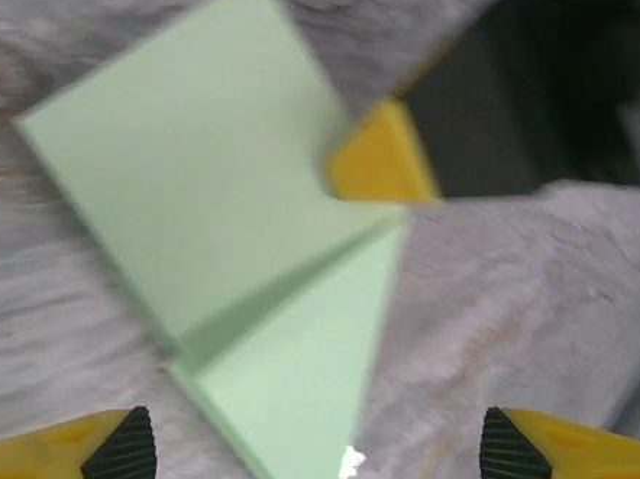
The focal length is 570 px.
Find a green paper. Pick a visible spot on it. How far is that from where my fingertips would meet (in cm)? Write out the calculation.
Where the fingertips would meet: at (317, 440), depth ≈ 9.3 cm
Green paper: at (184, 149), depth ≈ 19.0 cm
Forward = object depth - fingertip depth = 19.0 - 9.3 = 9.7 cm
Right of the fingertips ≈ -4.3 cm
Down from the fingertips ≈ -6.1 cm
Total distance = √(forward² + right² + down²) = √(9.7² + (-4.3)² + (-6.1)²) = 12.2 cm
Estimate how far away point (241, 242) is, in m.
0.19
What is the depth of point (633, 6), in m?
0.14
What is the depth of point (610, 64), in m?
0.15
